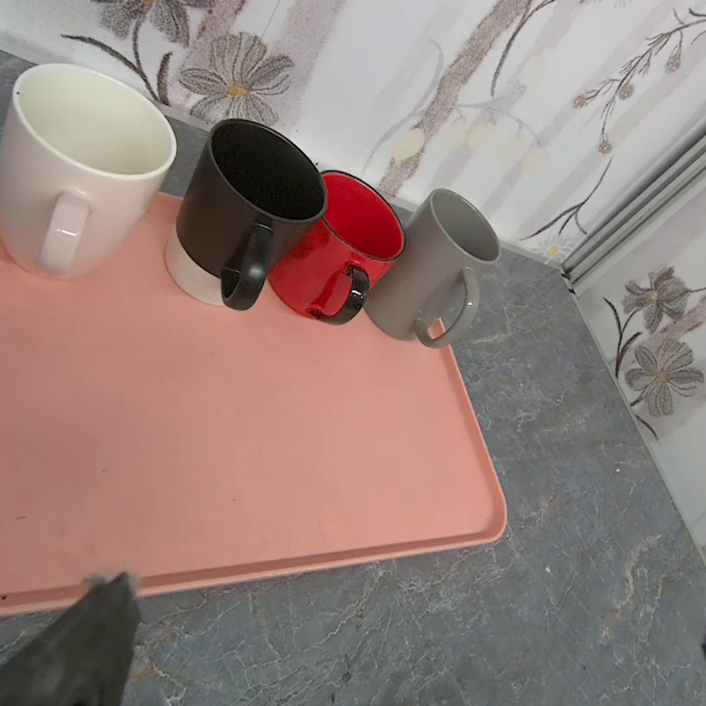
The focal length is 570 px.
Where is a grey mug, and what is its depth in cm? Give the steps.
Pixel: (454, 249)
Edges: (404, 338), (474, 206)
Size in pixels = √((474 - 404)² + (338 - 206)²) = 149 px
Physical size ≈ 12.9 cm
Depth = focal length × physical size / size in pixels = 570 × 12.9 / 149 = 49.3 cm
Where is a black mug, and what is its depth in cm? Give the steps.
Pixel: (242, 238)
Edges: (216, 304), (280, 134)
Size in pixels = √((280 - 216)² + (304 - 134)²) = 182 px
Physical size ≈ 12.4 cm
Depth = focal length × physical size / size in pixels = 570 × 12.4 / 182 = 38.8 cm
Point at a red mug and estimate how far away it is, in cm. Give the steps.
Pixel: (345, 253)
Edges: (307, 315), (374, 189)
Size in pixels = √((374 - 307)² + (315 - 189)²) = 143 px
Physical size ≈ 11.6 cm
Depth = focal length × physical size / size in pixels = 570 × 11.6 / 143 = 46.2 cm
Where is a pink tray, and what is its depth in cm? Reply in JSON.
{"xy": [169, 438], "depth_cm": 34.3}
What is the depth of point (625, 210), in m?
0.89
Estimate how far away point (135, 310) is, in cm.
37.8
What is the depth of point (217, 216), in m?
0.36
